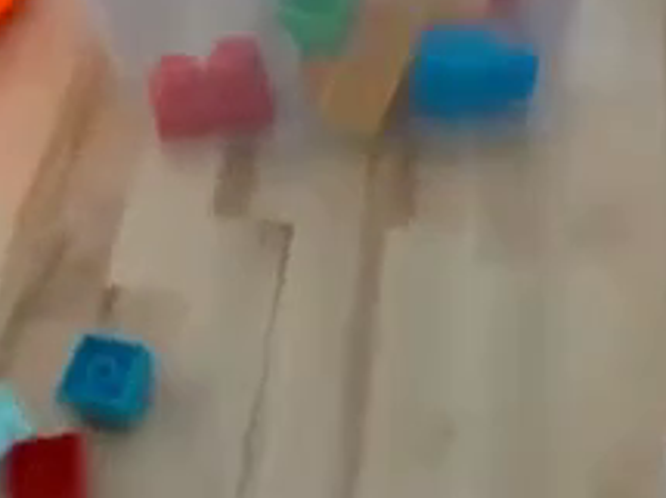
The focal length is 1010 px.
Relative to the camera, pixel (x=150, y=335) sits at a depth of 18 inches.
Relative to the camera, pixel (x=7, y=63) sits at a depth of 23 inches.
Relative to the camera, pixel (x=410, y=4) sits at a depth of 17 inches.
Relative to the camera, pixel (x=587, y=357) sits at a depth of 17 inches.
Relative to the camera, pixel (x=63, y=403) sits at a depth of 17 inches.
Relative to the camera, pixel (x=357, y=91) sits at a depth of 19 inches.
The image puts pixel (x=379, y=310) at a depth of 18 inches.
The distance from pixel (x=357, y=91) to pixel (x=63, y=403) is 8 inches.
